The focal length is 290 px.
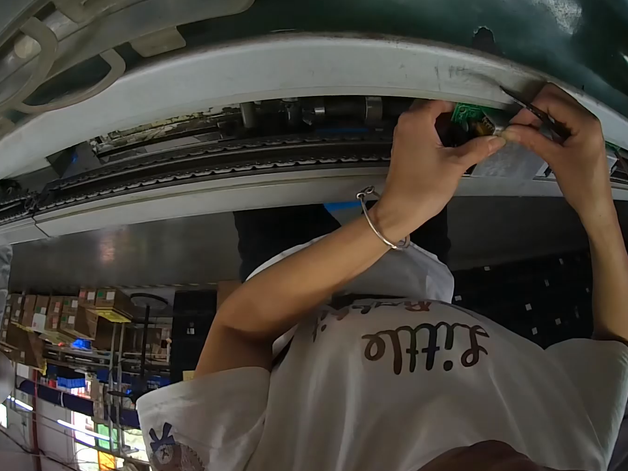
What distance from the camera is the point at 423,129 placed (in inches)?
7.34

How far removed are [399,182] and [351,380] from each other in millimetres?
143

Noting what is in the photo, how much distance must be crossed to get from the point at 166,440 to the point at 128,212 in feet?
0.758

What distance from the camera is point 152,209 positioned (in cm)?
26.6

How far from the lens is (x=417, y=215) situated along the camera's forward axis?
0.625 ft

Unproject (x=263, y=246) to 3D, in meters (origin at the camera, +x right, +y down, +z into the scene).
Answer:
(-0.082, 0.018, 0.460)

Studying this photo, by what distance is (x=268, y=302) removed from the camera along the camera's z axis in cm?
24.2

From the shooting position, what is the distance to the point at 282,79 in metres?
0.160

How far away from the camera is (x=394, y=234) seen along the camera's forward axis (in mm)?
200

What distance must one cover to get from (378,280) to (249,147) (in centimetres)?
24.1

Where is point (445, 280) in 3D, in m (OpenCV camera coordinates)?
(0.208, 0.069, 0.416)

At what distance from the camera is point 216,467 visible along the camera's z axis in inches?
5.24

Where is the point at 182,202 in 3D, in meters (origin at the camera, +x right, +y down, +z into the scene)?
(-0.135, -0.035, 0.272)

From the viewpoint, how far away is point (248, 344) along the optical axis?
0.244 meters

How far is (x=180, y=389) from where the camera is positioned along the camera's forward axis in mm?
179
